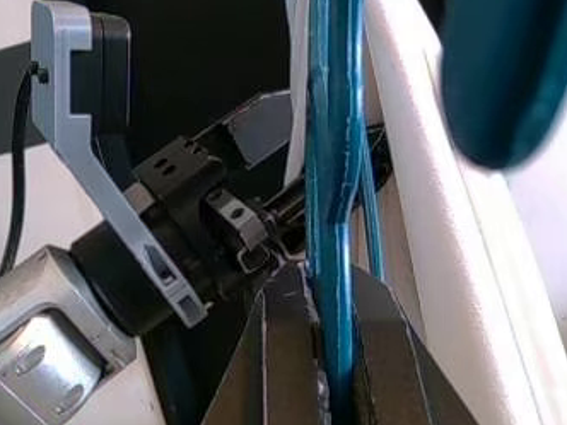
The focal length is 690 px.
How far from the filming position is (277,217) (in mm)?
269

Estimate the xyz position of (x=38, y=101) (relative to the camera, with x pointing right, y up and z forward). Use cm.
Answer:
(-8.3, 3.8, 22.8)

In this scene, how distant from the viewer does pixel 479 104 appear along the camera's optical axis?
93 millimetres

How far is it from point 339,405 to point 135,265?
197 mm

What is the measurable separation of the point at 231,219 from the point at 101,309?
0.062 metres

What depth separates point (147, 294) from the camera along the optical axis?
0.266 m

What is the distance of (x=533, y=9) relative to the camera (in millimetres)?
83

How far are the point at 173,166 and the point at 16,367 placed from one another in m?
0.097

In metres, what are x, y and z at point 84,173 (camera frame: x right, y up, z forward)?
(-0.068, 0.014, 0.232)

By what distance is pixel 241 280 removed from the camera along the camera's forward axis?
0.273 metres

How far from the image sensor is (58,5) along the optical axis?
22.0cm

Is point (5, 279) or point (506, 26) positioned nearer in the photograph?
point (506, 26)

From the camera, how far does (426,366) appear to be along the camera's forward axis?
7.7 centimetres

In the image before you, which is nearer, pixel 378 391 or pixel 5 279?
pixel 378 391

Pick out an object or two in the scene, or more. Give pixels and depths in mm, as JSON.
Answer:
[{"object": "blue bar", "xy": [335, 212], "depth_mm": 91}]

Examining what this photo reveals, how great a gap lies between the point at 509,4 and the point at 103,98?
6.87 inches

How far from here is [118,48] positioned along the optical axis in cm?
23.4
